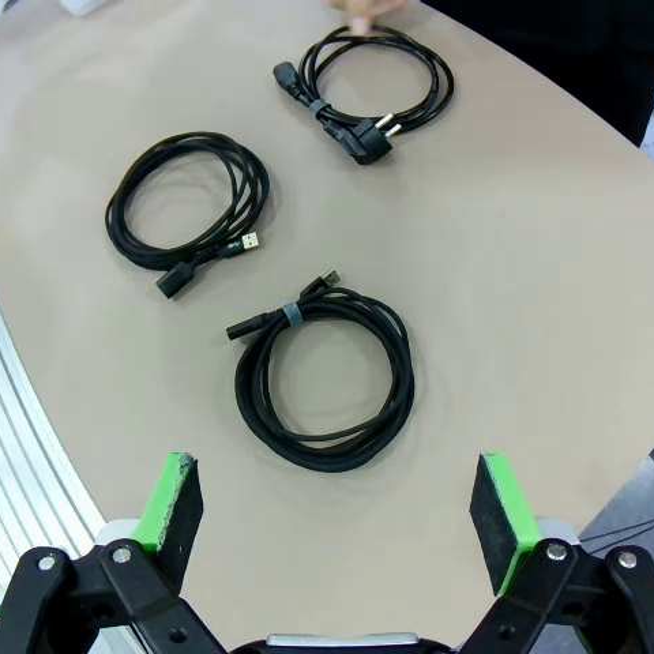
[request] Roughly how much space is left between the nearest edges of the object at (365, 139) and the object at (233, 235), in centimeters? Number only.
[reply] 6.5
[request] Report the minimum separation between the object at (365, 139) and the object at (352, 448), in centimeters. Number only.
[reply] 10.3
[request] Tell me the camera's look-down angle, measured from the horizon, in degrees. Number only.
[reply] 70
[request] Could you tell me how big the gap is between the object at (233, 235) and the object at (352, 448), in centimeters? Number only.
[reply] 5.8
